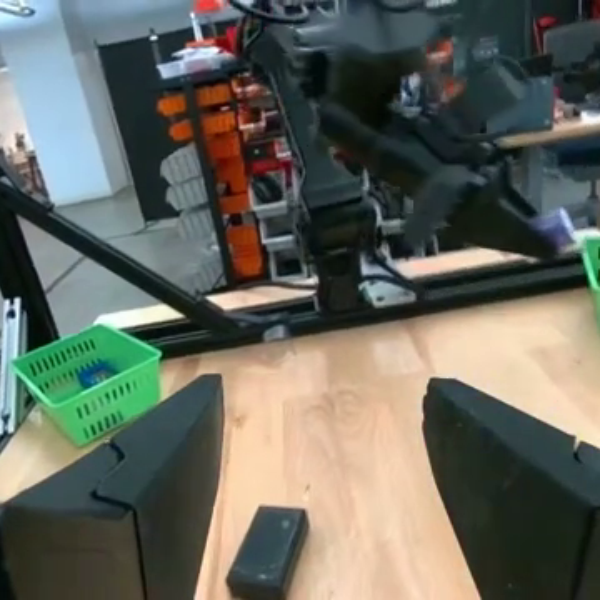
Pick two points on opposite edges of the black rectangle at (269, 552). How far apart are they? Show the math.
True size: about 3.5 cm
Edge pixels: (242, 544), (295, 561)
Apparent size = sqrt((295 - 242)^2 + (561 - 544)^2) = 56 px
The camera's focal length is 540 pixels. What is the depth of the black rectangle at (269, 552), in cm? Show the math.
Depth = focal length * true size / apparent size = 540 * 3.5 / 56 = 33.8 cm
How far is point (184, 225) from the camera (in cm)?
294.2
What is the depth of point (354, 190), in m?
0.570
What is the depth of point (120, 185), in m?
5.119
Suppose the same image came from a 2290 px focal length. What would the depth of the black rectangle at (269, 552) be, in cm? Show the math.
Depth = focal length * true size / apparent size = 2290 * 3.5 / 56 = 143.1 cm
